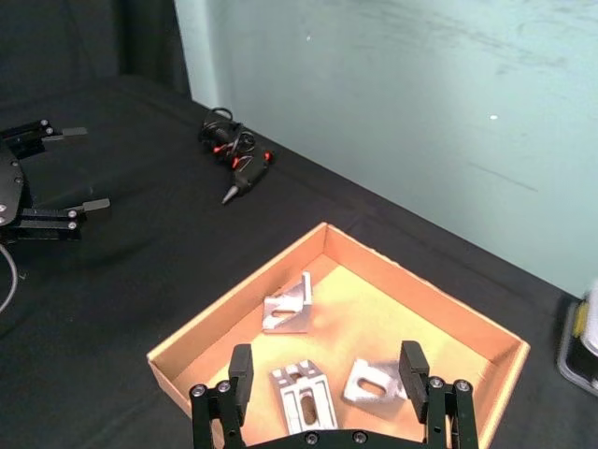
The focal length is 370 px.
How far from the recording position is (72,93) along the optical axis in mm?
637

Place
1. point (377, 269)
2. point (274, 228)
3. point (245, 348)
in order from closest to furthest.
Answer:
point (245, 348) < point (377, 269) < point (274, 228)

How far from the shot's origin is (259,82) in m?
0.928

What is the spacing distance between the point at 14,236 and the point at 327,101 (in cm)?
67.0

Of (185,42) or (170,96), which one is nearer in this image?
(170,96)

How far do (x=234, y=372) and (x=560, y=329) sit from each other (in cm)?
33.8

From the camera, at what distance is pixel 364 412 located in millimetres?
270

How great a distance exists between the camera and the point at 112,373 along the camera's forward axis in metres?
0.278

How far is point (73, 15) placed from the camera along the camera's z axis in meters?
0.683

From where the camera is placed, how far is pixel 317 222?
429 mm

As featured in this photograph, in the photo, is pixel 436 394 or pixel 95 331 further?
pixel 95 331

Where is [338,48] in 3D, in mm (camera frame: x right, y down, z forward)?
(80, -351, 726)

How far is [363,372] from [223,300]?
122 millimetres

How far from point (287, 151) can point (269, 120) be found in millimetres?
459

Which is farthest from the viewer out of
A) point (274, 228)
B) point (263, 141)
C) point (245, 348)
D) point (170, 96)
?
point (170, 96)

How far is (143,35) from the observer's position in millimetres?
865

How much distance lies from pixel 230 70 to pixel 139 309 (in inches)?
32.15

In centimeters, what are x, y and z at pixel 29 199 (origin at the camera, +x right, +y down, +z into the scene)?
(-20.0, -1.9, 27.2)

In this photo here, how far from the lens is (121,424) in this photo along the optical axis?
9.95 inches

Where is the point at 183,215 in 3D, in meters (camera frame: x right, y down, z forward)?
(-0.131, -0.011, 0.421)

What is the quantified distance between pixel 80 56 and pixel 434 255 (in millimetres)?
759

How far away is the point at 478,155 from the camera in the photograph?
63.9 cm

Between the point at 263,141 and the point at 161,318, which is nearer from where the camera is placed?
the point at 161,318
